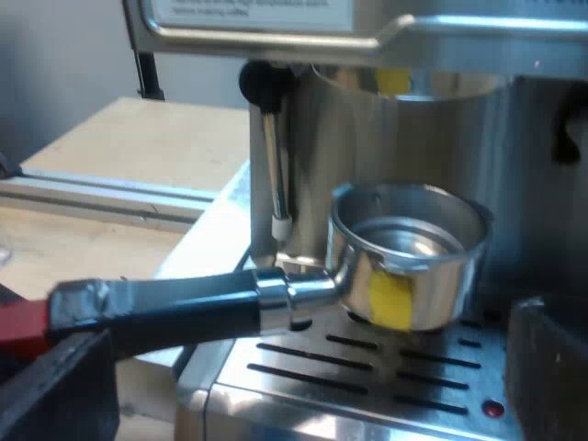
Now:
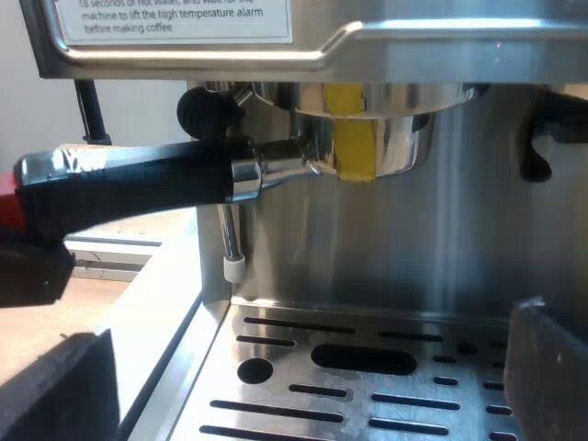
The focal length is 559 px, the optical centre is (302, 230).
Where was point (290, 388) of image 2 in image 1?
[327, 338]
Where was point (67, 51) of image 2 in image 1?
[157, 30]
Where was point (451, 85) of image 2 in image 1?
[494, 75]
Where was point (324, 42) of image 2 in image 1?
[378, 31]
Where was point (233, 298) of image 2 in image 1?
[278, 254]
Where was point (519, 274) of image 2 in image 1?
[550, 250]
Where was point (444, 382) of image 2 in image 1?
[468, 344]
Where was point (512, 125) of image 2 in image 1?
[554, 108]
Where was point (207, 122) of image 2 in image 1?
[266, 91]
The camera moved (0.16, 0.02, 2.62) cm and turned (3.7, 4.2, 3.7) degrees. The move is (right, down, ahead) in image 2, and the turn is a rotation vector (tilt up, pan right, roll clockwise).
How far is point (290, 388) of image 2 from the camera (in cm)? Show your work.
Match in image 1: (327, 338)
Lens distortion: small
Without the rotation = (327, 338) rotated by (-3.7, -4.2, -3.7) degrees = (294, 375)
Disparity in y = 375 − 388 = -13 px
Pixels from centre = 375 − 230 = 145 px
Depth = (focal length × move down − pixels from centre × move ahead) / disparity = (559 × 0.02 − 145 × 2.62) / (-13) = (11.18 − 379.9) / (-13) = -368.72 / (-13) = 28.4 cm
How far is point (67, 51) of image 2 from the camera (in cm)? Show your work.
Match in image 1: (157, 30)
Lens distortion: small
Without the rotation = (157, 30) rotated by (-3.7, -4.2, -3.7) degrees = (104, 77)
Disparity in x = 104 − 67 = 37 px
Pixels from centre = 104 − 302 = -198 px
Depth = (focal length × move right − pixels from centre × move ahead) / disparity = (559 × 0.16 − (-198) × 2.62) / 37 = (89.44 − (-518.76)) / 37 = 608.2 / 37 = 16.4 cm
